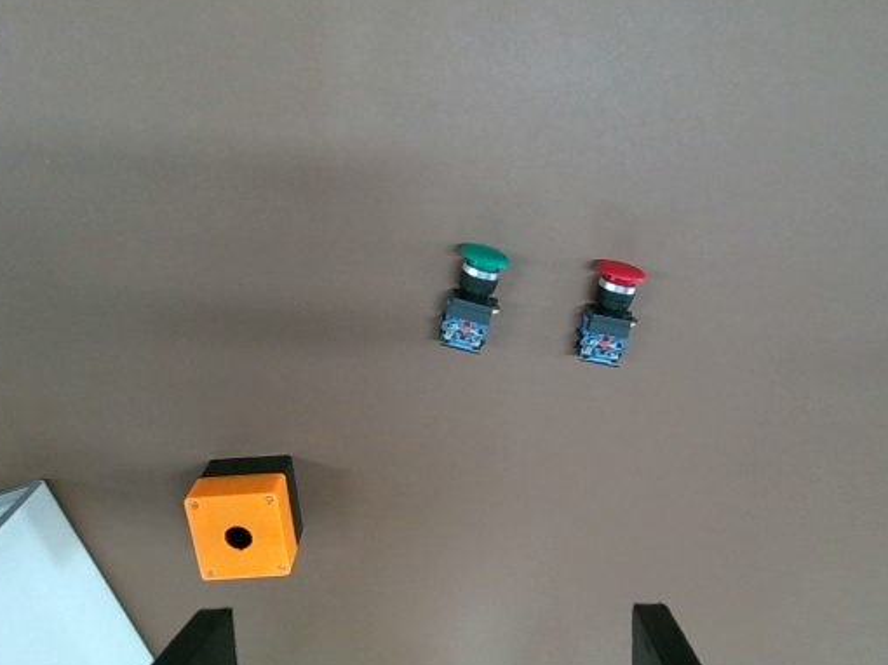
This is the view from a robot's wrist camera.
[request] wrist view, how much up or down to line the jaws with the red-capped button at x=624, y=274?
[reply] Up: 93 mm
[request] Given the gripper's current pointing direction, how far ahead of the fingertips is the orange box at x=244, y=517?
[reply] Approximately 358 mm
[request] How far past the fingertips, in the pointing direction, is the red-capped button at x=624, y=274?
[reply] Approximately 365 mm
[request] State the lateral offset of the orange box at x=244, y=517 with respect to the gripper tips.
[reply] Left: 171 mm
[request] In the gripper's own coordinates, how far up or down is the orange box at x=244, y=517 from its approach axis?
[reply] Down: 97 mm
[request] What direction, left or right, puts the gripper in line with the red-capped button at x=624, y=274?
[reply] Right
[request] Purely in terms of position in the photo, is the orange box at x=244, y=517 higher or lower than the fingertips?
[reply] Higher
